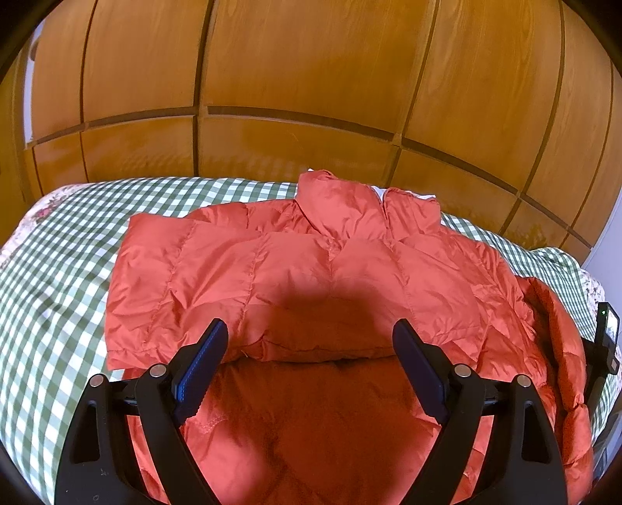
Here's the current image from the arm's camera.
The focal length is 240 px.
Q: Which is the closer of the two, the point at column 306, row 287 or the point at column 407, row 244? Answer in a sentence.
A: Comparing the point at column 306, row 287 with the point at column 407, row 244, the nearer to the camera is the point at column 306, row 287.
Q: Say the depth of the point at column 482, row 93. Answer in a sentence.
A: Along the camera's viewing axis, the point at column 482, row 93 is 29.9 cm out.
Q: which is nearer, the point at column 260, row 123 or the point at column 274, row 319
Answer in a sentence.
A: Between the point at column 260, row 123 and the point at column 274, row 319, the lens is nearest to the point at column 274, row 319.
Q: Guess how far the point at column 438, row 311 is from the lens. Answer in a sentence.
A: The point at column 438, row 311 has a depth from the camera of 18.9 cm.
